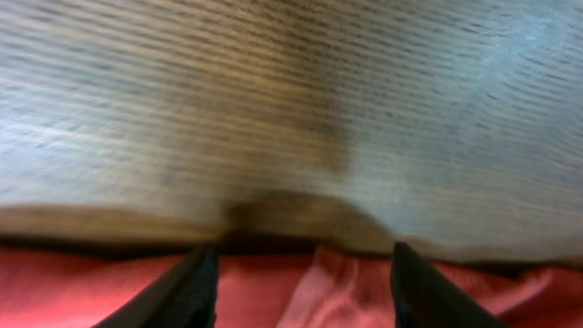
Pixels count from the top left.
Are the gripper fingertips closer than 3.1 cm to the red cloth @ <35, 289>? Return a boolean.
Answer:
false
